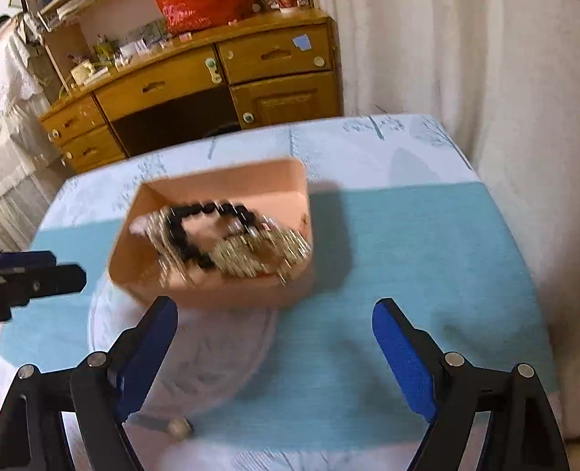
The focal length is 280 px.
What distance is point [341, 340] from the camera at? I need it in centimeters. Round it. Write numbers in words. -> Nineteen centimetres.
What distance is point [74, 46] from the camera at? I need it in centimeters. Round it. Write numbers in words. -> Eighty-four centimetres.
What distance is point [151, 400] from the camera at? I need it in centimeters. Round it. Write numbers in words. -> Eighteen centimetres.
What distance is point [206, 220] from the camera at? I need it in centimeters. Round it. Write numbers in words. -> Twenty-eight centimetres.
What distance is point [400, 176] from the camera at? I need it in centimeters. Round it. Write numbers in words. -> Twenty-eight centimetres.
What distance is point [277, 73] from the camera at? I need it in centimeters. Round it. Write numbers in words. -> Seventy-seven centimetres.
